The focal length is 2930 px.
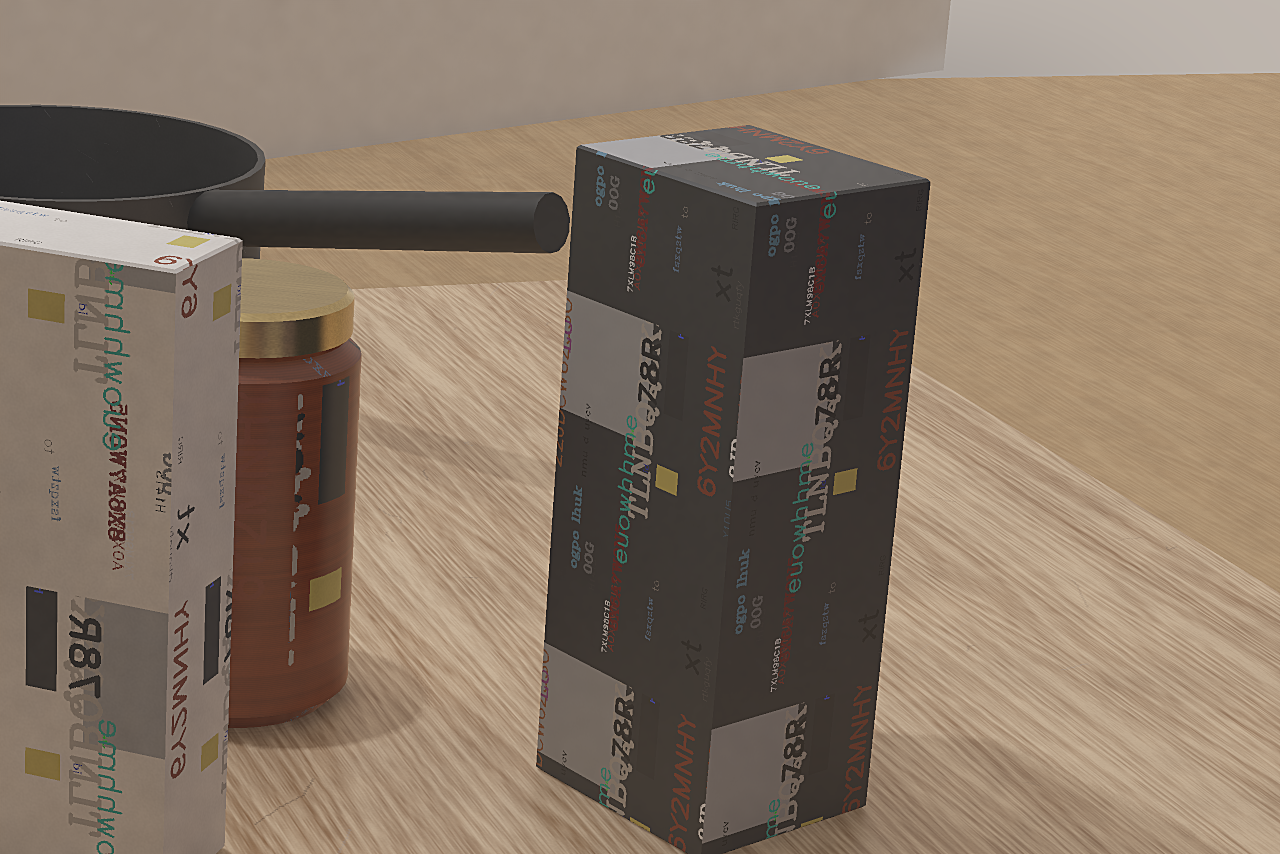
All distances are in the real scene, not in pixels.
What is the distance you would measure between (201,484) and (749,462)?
148mm

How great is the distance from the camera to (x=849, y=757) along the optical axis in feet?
2.82

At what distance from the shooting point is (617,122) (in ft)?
18.13

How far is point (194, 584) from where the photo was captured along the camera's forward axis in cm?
76.8

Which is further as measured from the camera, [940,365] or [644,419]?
[940,365]

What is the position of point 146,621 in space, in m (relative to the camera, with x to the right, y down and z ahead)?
(-0.128, 0.050, 0.758)

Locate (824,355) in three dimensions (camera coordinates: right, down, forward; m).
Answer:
(0.051, -0.020, 0.803)

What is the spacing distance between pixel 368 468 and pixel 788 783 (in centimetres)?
33.3

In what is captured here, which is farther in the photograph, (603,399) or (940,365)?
(940,365)

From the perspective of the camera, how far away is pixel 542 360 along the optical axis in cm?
128.3

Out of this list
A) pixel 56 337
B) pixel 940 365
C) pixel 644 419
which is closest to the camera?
pixel 56 337

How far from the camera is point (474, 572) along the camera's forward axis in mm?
1032

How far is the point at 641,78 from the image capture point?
5627mm

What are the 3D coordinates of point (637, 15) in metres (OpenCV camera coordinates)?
(-0.005, -0.784, 5.574)

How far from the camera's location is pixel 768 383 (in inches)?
31.15

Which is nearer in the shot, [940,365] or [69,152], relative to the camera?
[69,152]

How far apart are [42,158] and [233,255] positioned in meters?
0.54

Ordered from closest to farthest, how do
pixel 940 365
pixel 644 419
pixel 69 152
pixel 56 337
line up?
pixel 56 337
pixel 644 419
pixel 69 152
pixel 940 365

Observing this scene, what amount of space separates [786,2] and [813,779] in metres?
5.10

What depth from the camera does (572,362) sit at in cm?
83.7

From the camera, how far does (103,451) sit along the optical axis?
0.75m

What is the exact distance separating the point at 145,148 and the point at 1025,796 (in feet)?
1.82

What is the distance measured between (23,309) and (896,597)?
0.40 meters
